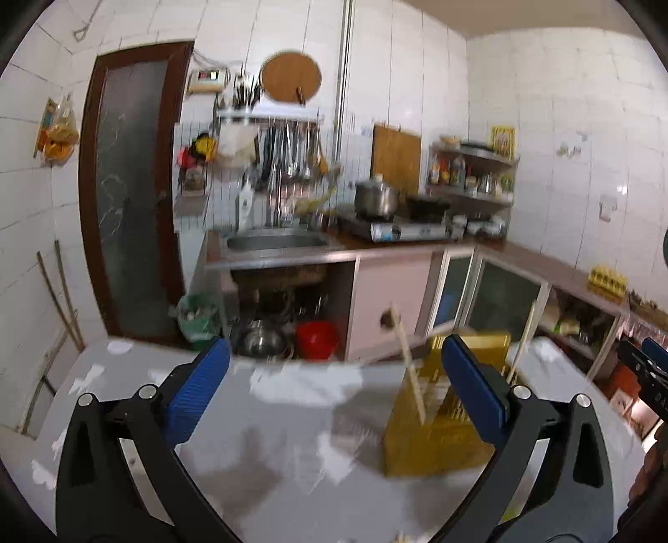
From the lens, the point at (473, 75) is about 1645 millimetres away.
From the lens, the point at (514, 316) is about 1240 millimetres away.
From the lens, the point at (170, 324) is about 1365 millimetres away.
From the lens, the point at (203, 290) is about 1397 millimetres away.
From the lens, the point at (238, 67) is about 1024 millimetres away.
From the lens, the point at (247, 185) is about 1266 millimetres away.
